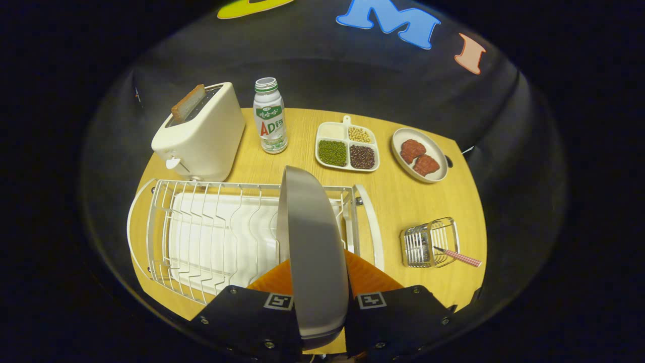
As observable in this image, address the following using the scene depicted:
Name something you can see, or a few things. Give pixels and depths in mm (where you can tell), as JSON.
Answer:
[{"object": "basket", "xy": [431, 242], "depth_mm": 217}, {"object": "dish rack", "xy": [201, 237], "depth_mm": 235}, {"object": "plate", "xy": [310, 247], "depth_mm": 78}, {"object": "spoon", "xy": [459, 257]}]

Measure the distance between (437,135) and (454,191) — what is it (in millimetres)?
271

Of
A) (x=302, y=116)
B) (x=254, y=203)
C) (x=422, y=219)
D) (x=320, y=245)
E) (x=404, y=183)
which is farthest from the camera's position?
(x=302, y=116)

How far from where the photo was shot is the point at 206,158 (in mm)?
213

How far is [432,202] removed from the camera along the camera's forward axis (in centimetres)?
36.0

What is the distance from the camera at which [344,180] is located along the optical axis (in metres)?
0.350

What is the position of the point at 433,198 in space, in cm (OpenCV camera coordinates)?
(27.7, 3.2, 36.6)

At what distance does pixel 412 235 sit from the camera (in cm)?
26.9

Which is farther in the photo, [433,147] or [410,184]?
[433,147]

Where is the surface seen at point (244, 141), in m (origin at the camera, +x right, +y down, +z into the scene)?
(-0.201, -0.129, 0.352)

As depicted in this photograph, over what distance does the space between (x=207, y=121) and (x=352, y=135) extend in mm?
330

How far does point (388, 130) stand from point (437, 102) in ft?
0.879

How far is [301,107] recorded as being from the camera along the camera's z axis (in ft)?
1.569

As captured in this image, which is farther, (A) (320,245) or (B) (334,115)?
(B) (334,115)

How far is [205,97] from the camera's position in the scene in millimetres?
203

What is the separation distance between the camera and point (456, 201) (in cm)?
37.7

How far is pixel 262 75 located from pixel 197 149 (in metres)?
0.348

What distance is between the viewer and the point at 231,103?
0.828ft
